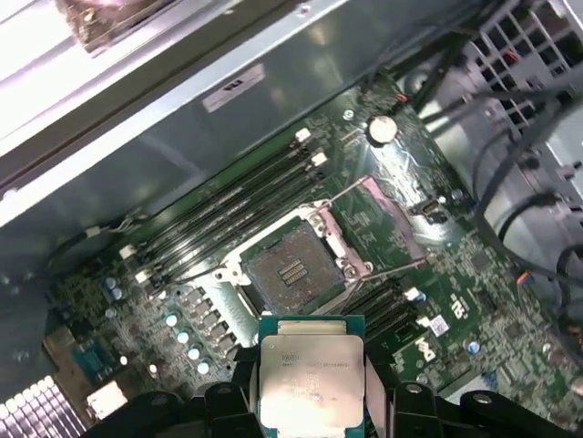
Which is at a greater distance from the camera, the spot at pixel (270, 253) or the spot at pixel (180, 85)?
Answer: spot at pixel (270, 253)
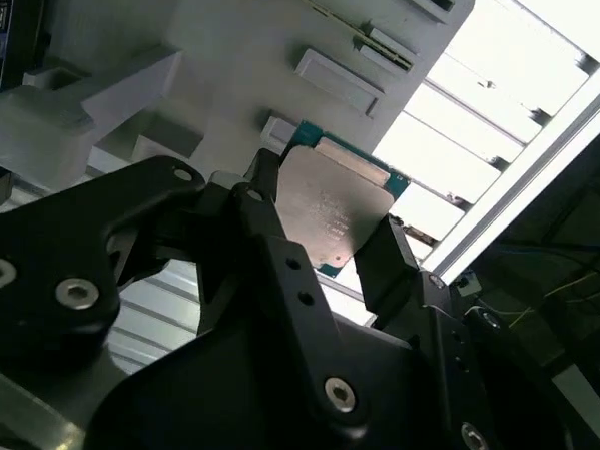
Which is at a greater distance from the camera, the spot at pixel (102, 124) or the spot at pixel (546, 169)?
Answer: spot at pixel (546, 169)
